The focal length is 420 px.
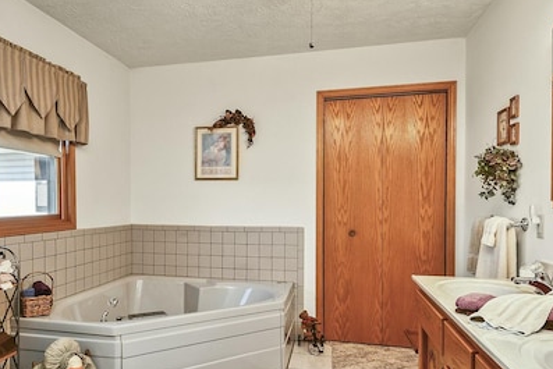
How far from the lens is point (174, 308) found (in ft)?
11.4

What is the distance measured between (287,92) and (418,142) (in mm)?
1127

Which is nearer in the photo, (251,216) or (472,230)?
(472,230)

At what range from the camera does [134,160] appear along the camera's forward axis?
3.83 m

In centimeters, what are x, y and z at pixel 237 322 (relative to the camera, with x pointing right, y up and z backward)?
(-26, -89, -264)

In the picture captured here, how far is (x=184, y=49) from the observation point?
3461mm

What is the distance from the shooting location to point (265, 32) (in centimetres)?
321

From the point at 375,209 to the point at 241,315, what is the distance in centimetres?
152

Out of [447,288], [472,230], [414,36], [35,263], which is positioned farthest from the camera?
[414,36]

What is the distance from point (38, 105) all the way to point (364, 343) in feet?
10.1

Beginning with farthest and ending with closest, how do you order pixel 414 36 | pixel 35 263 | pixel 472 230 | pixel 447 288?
pixel 414 36
pixel 472 230
pixel 35 263
pixel 447 288

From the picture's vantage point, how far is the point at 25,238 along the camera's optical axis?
239 centimetres

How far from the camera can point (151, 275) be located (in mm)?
3715

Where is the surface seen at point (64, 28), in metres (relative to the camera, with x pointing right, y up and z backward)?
(-1.50, 1.11, -2.86)

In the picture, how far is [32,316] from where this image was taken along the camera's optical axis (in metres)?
2.25

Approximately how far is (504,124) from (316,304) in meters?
1.88

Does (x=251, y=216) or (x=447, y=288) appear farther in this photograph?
(x=251, y=216)

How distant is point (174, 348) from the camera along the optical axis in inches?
92.9

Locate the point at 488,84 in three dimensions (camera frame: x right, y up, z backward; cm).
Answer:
(132, 63, -300)

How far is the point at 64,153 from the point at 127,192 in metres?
0.94

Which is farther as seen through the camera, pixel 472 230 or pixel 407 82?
pixel 407 82

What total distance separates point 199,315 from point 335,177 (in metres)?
1.73

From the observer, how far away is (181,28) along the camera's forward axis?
9.98 feet
